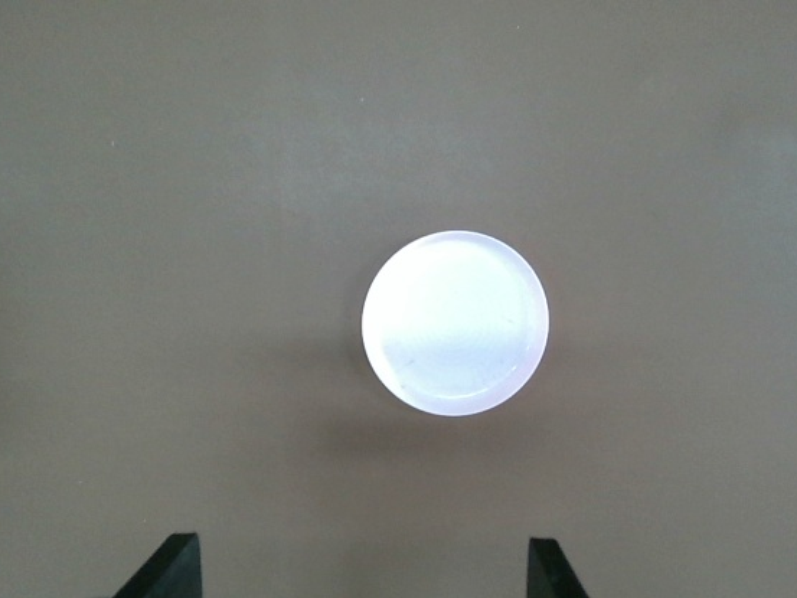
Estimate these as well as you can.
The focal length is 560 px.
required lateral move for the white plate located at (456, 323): right
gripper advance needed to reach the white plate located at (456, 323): 40.9 centimetres
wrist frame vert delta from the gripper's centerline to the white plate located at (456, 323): up 3.8 centimetres
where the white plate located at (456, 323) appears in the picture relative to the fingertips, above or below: above
